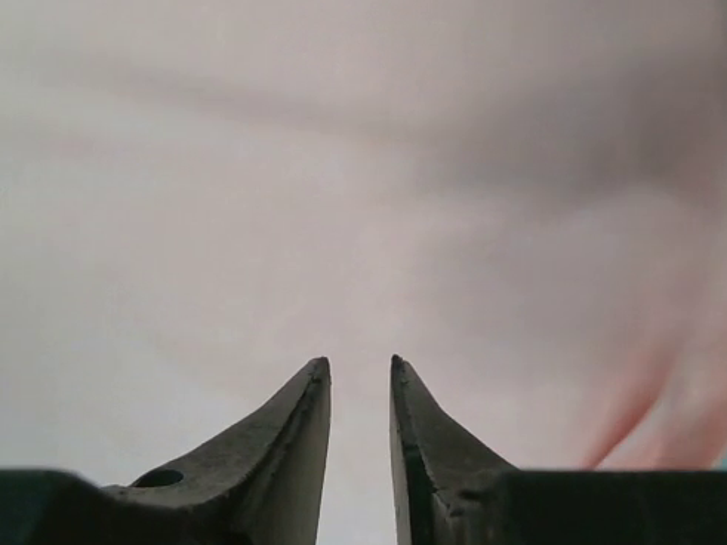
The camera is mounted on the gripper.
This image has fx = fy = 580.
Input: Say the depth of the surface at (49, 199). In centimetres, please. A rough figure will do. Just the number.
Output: 22
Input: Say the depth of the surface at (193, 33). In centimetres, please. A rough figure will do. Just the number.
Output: 19
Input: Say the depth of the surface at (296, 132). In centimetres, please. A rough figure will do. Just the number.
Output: 20
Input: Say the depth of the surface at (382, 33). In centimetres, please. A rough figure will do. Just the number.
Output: 19
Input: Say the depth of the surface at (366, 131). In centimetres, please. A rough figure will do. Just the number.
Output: 20
